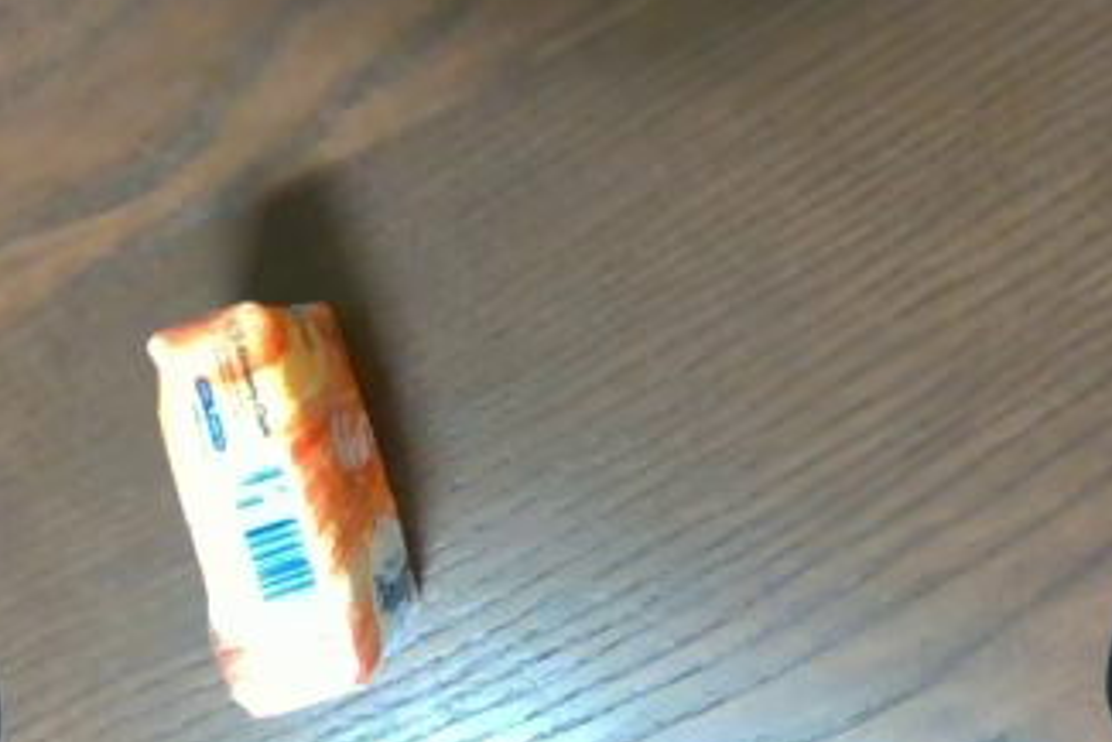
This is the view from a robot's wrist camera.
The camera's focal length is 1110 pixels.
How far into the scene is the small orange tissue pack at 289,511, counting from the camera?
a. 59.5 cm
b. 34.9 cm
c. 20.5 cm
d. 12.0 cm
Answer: c
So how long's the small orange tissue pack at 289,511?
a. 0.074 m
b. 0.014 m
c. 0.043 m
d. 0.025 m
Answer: a
